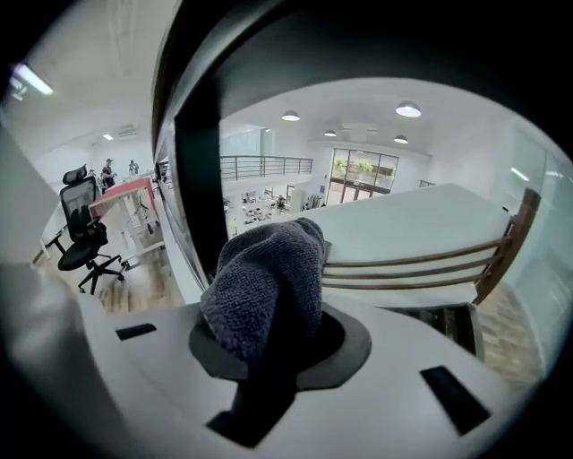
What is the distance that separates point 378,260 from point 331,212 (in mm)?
793

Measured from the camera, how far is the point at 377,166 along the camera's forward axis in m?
5.494

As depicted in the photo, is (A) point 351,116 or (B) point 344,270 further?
(A) point 351,116

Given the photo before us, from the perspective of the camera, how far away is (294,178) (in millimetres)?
6794

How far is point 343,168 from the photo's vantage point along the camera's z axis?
669.2 centimetres

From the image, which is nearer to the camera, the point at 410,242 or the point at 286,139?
the point at 410,242

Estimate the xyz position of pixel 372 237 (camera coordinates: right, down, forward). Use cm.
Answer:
(96.9, 12.5, 134.3)

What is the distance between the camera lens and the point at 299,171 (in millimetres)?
7205

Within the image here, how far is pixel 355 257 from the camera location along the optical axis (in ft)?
5.041

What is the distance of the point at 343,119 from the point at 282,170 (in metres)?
3.520

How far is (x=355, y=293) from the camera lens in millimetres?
1584

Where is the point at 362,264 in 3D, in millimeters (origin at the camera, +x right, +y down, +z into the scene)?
(921, 458, 1465)

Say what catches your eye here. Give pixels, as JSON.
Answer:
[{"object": "handrail", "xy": [269, 159]}, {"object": "grey cloth", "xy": [268, 282]}, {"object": "dark baluster", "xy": [199, 178]}]

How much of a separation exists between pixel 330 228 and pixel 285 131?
19.348 feet

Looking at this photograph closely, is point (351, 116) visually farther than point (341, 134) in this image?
No

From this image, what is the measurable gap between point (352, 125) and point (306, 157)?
3.244 metres

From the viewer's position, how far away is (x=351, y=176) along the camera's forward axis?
655.7 centimetres

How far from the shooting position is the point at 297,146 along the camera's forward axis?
21.283 ft
